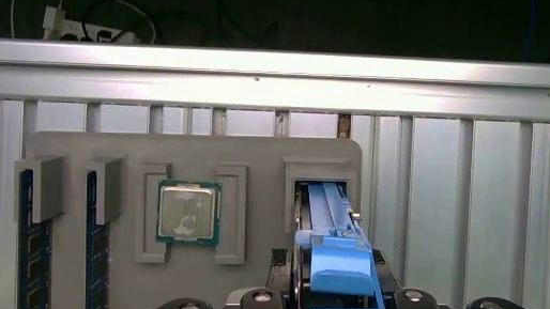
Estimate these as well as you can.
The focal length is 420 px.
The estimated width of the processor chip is 4 cm.
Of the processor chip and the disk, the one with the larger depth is the processor chip.
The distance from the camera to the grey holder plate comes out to 25 cm.
